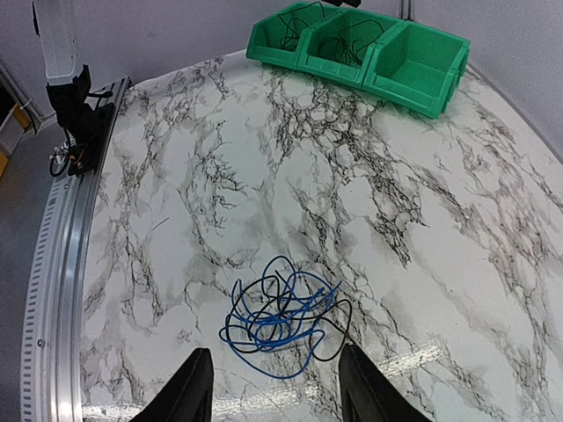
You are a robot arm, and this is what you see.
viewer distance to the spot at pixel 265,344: 27 cm.
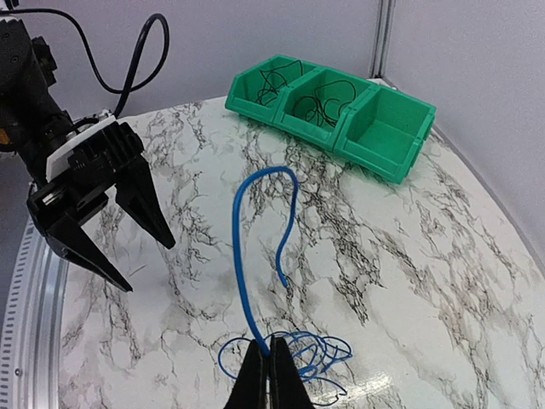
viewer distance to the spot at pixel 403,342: 28 cm.
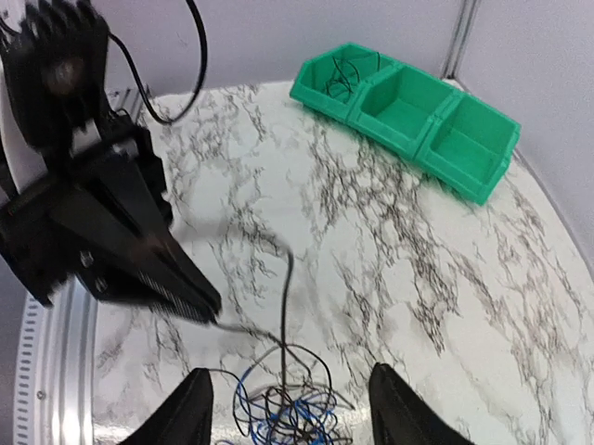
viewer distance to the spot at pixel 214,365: 30 cm.
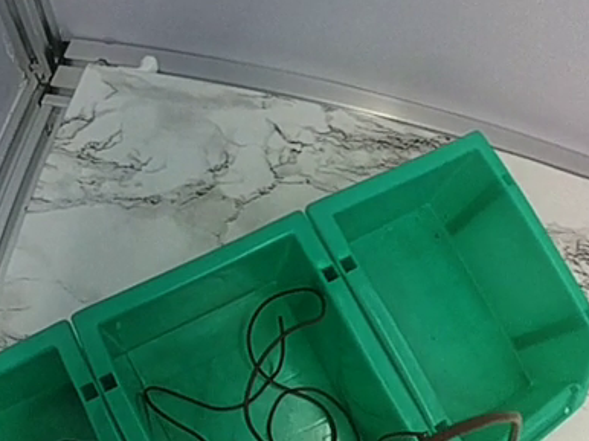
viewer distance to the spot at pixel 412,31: 34 cm.
